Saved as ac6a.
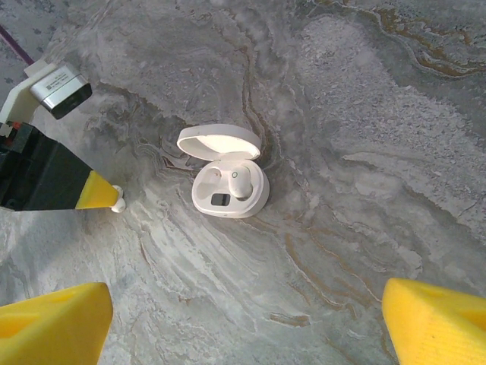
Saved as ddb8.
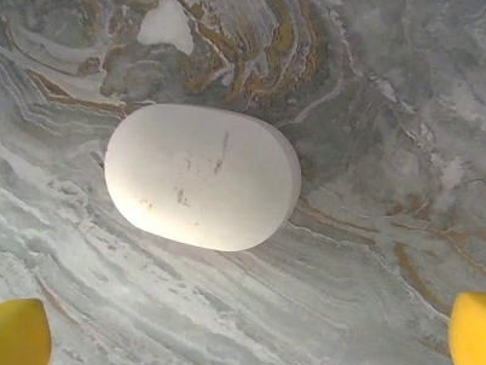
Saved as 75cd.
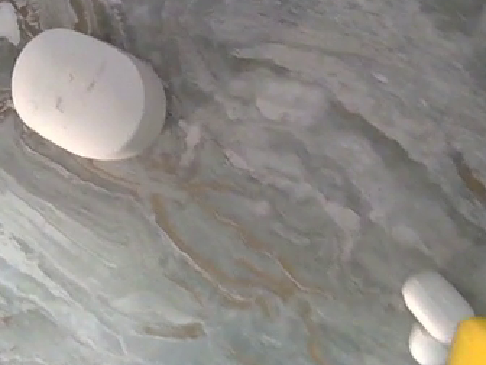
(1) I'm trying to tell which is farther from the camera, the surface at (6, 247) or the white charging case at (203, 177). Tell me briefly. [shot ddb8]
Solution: My answer is the surface at (6, 247).
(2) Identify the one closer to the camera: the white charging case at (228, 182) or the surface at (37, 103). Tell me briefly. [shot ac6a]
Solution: Pretty sure it's the white charging case at (228, 182).
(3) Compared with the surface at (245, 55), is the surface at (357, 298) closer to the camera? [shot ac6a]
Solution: Yes.
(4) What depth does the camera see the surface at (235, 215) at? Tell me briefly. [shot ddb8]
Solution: 14.3 centimeters.
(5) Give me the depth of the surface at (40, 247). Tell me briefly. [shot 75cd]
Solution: 22.9 centimeters or so.
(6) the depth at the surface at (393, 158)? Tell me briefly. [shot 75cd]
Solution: The depth is 18.6 centimeters.
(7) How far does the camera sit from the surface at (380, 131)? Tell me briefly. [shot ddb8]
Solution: Looks like 14.6 centimeters.
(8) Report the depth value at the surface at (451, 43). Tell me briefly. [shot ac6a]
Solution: Around 17.6 centimeters.
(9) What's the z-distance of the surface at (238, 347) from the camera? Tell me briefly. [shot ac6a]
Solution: Depth: 18.1 centimeters.
